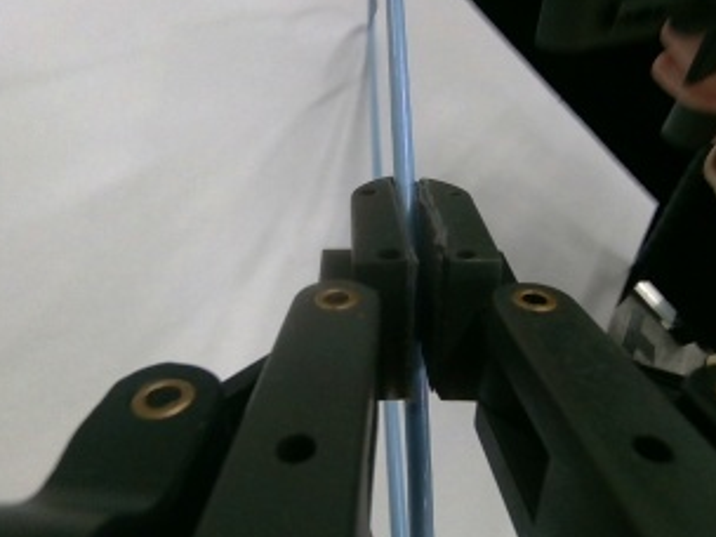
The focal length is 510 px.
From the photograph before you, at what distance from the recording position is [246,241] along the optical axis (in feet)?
0.738

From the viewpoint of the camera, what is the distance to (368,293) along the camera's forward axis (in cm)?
8.2

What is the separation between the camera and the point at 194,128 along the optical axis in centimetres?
23.8

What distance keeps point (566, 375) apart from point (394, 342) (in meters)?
0.035

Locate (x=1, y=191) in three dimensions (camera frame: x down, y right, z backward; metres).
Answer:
(-0.027, -0.126, -0.185)

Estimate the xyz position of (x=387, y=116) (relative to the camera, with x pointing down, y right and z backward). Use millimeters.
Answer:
(-93, 18, -312)

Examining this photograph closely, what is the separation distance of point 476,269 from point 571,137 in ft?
1.245

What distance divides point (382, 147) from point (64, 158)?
16.2 cm

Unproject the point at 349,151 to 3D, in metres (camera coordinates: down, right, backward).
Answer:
(-0.064, -0.004, -0.282)

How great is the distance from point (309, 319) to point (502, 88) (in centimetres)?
37.4

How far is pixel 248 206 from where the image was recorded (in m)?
0.234

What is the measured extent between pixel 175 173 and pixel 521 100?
290 mm

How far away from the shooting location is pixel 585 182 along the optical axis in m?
0.395

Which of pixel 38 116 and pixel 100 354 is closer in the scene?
pixel 100 354

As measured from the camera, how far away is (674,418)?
0.181 feet

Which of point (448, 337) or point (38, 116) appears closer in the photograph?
point (448, 337)

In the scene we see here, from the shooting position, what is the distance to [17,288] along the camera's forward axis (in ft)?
0.570

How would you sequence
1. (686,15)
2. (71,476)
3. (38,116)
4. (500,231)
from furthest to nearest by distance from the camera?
(500,231)
(38,116)
(686,15)
(71,476)

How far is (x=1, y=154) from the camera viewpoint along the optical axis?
0.625 ft

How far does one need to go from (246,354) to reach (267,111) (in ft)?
0.429

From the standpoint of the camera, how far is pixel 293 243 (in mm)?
237

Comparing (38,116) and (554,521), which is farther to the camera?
(38,116)

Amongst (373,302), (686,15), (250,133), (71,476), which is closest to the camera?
(71,476)
